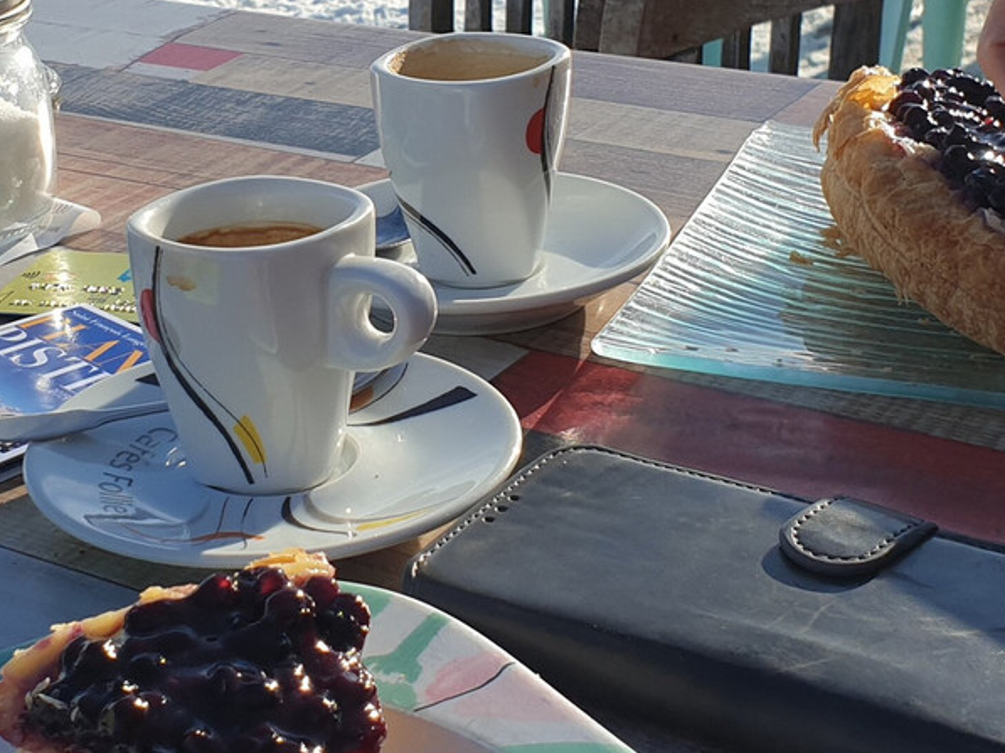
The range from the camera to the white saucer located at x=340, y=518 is 60.4cm.
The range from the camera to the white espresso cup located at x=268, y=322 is 60.8cm.
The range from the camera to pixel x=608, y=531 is 56.7cm.
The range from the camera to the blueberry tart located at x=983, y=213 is 71.3cm.
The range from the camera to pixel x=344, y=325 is 61.3cm.
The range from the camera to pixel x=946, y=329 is 70.0cm.
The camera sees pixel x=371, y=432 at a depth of 64.5cm.
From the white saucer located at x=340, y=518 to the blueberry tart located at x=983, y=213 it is 23.0cm.
